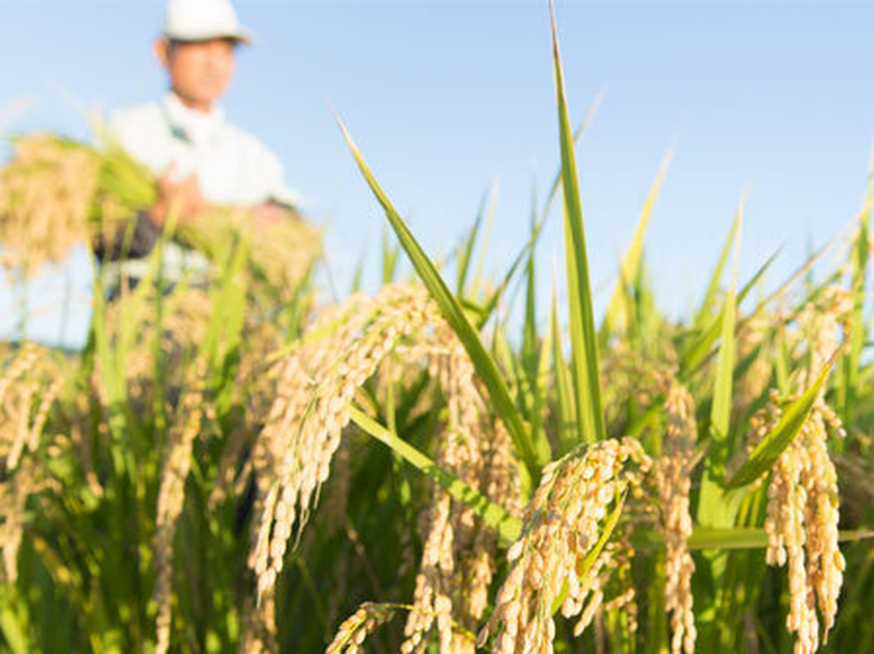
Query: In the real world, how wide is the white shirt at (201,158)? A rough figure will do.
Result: 44 cm
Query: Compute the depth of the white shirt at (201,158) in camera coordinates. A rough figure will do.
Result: Its depth is about 270 cm.
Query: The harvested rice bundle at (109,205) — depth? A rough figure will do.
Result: I'd estimate 253 cm.
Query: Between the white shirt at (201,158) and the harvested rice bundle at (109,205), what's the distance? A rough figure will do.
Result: Somewhere around 26 cm.
